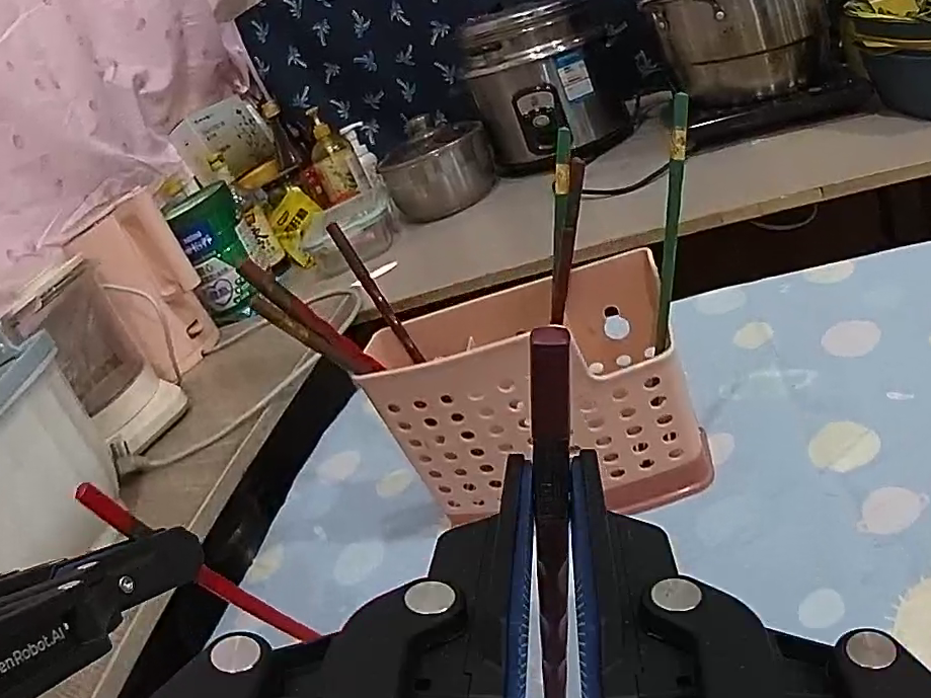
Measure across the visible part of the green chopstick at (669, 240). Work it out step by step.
True size ≈ 15.0 cm
Endpoints: (660, 353), (682, 92)
Size in the image = sqrt((682 - 660)^2 + (353 - 92)^2) = 262 px
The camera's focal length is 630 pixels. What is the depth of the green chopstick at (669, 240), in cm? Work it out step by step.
Distance from the camera = focal length * true size / size in the image = 630 * 15.0 / 262 = 36.1 cm
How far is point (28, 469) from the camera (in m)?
0.354
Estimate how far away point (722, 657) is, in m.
0.063
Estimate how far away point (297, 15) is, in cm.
112.7
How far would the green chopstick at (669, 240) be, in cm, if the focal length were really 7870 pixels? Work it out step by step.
Distance from the camera = focal length * true size / size in the image = 7870 * 15.0 / 262 = 450.6 cm
